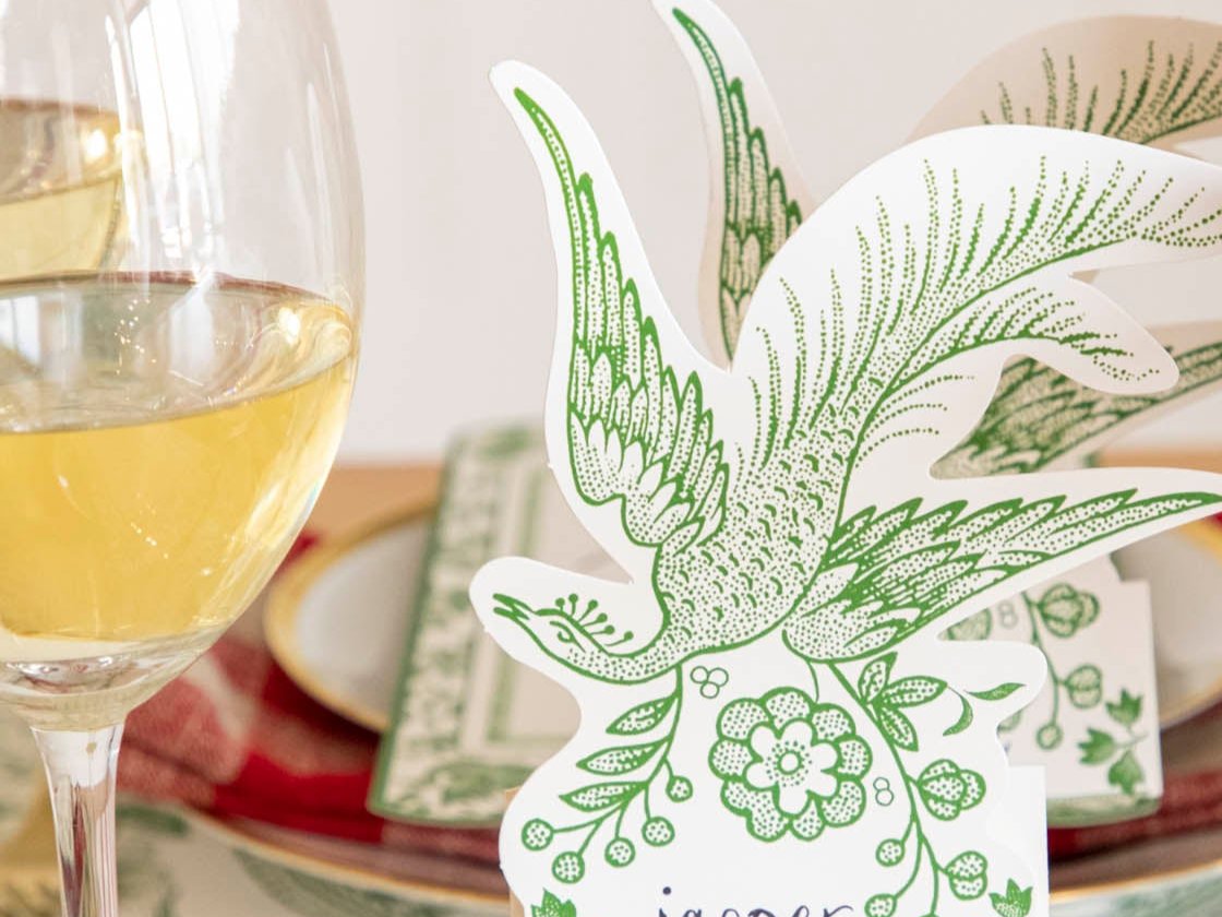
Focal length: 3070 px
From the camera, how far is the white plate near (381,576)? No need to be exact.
64 cm
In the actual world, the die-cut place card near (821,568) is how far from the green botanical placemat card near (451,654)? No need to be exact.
19 cm
